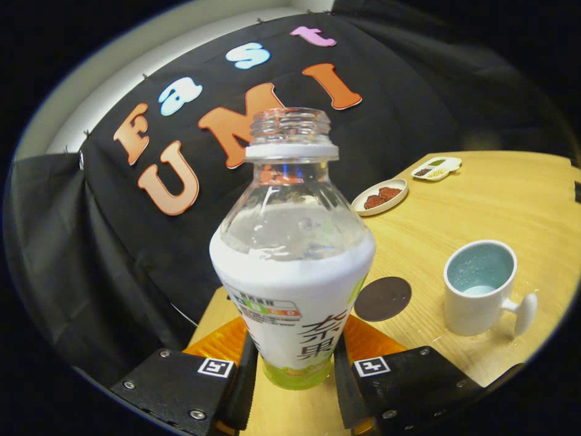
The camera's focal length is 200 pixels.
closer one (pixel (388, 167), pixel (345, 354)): Pixel (345, 354)
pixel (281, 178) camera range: 7cm
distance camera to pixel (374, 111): 65cm
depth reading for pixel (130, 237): 72cm
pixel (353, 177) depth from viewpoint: 71cm
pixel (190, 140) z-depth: 66cm
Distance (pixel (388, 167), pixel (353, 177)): 16cm
